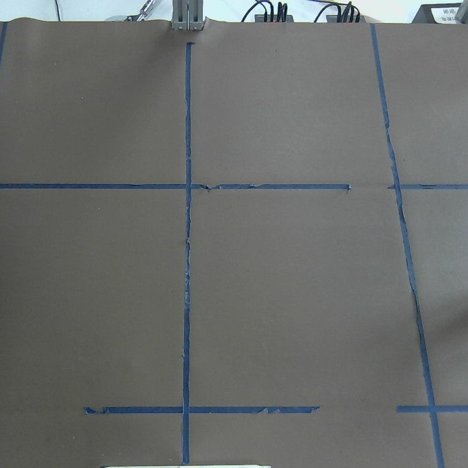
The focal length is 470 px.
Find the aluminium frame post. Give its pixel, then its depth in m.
(187, 15), 0.989 m
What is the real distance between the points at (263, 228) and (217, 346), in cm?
23.2
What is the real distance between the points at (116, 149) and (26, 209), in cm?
20.7
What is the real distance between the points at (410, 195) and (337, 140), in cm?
17.7
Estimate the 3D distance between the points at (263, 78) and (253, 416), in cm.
67.0
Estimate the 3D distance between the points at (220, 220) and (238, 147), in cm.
16.3
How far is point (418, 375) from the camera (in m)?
0.78
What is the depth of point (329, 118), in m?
0.96
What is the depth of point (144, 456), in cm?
73.4
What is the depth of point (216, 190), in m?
0.90
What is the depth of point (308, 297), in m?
0.82
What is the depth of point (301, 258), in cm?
85.2
